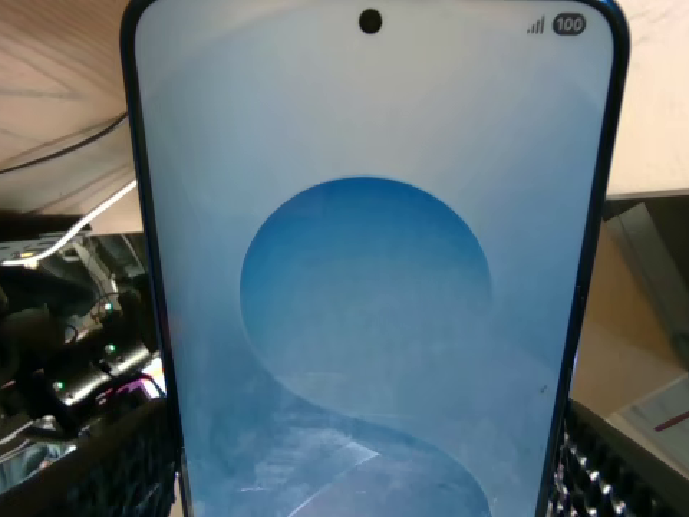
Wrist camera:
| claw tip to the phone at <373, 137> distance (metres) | 0.057 |
